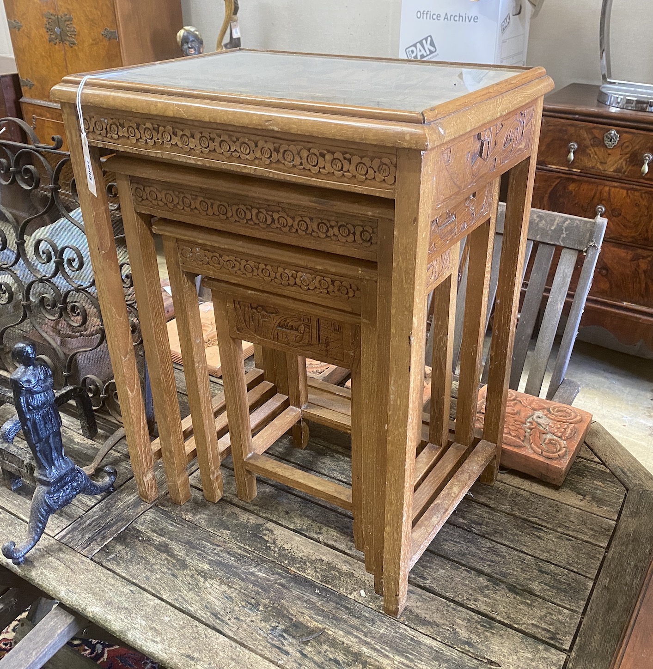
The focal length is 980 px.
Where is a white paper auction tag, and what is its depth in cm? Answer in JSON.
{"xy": [85, 142], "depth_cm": 132.6}
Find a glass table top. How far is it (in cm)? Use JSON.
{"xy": [318, 77], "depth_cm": 133.2}
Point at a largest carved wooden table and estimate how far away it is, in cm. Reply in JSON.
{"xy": [342, 211], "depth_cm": 118.7}
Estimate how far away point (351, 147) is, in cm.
112.6
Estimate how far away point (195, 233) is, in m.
1.339
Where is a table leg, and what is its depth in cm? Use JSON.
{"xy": [405, 370], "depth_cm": 121.0}
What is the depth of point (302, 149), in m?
1.154
